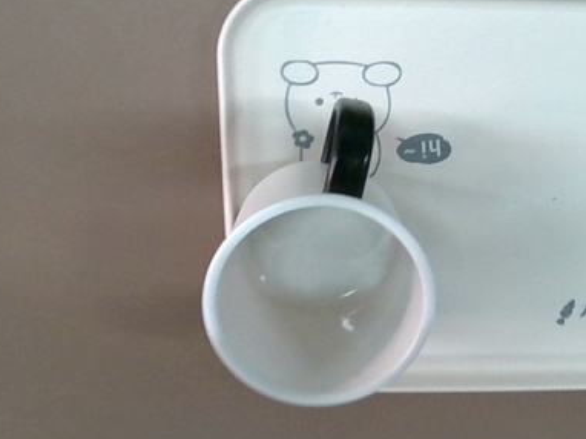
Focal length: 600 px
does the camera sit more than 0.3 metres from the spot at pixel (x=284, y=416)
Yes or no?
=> yes
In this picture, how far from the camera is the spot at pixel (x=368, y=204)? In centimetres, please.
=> around 22.8 centimetres
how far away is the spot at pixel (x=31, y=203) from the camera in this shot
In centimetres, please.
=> around 31.7 centimetres
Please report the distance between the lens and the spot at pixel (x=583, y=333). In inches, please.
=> around 13.2 inches
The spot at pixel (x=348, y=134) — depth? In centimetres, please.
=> around 23.3 centimetres
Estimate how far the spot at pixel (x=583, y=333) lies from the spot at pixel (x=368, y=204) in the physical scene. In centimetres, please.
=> around 19.2 centimetres
